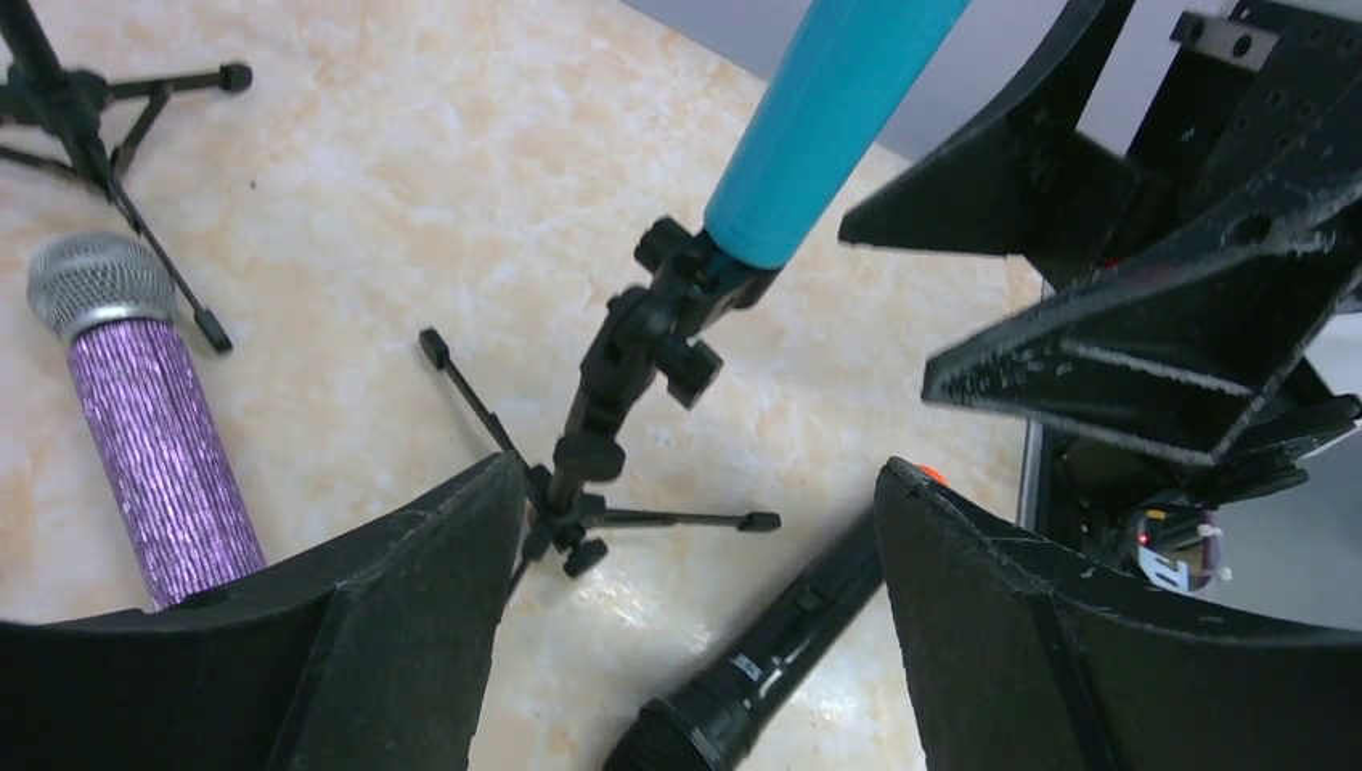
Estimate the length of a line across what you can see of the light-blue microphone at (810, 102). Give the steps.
Actual span ≈ 3.1 cm
Edges: (774, 77), (871, 143)
Apparent span = √((871 - 774)² + (143 - 77)²) = 117 px
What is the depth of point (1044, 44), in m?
0.24
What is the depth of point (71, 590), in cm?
27.4
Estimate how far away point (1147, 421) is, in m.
0.19
